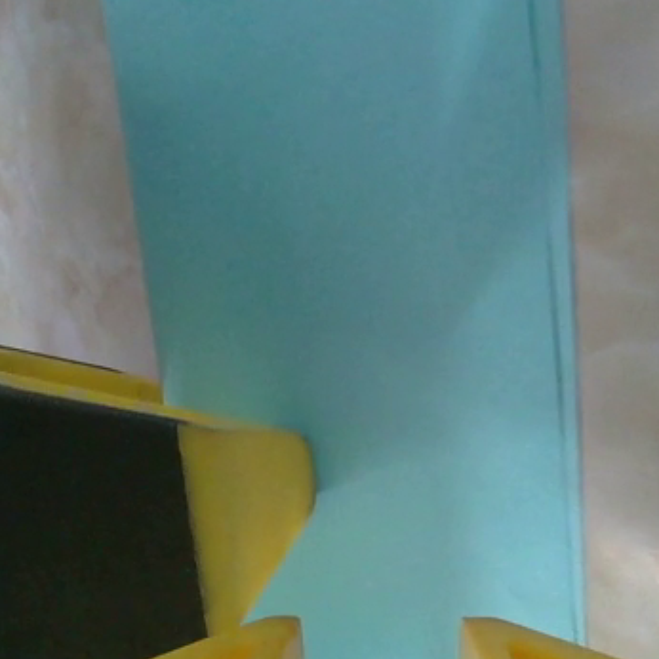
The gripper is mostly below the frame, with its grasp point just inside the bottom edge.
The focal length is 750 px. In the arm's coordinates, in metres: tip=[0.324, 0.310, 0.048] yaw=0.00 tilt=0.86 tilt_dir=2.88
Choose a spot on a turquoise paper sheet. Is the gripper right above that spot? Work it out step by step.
Turquoise paper sheet: at (341, 77)
Going straight down, the gripper lands at: (557, 556)
Error right in the image ≈ -0.048 m
Error up in the image ≈ 0.075 m
Image right, in the arm's axes = (cos(yaw), sin(yaw)) = (cos(0.00), sin(0.00)) = (1.000, 0.000)
Image up, in the arm's axes = (-sin(yaw), cos(yaw)) = (0.000, 1.000)
Move = error right × image right + error up × image up = -0.048 × (1.000, 0.000) + 0.075 × (0.000, 1.000) = (-0.048, 0.075) m
Goal = tip + move = (0.324, 0.310) + (-0.048, 0.075) = (0.276, 0.385) m
Length of the move = √((-0.048)² + 0.075²) = 0.089 m
Lined up (within 0.02 m)? 0.089 ≥ 0.02, so no
